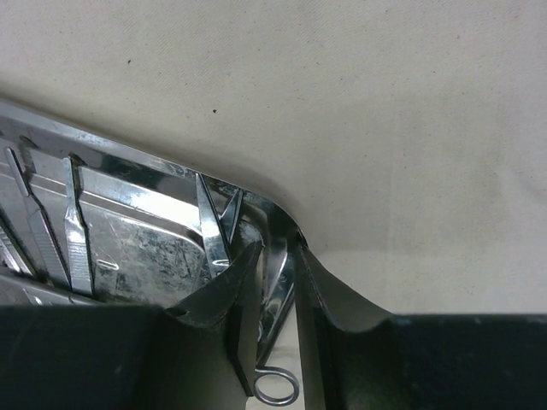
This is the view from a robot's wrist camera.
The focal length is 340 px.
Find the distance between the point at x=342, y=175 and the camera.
14.1 cm
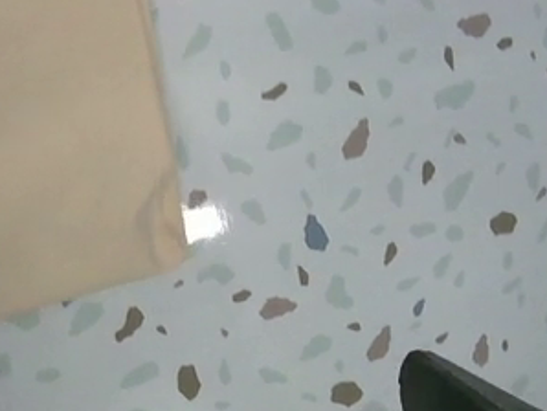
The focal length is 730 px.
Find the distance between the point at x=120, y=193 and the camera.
33.8 cm
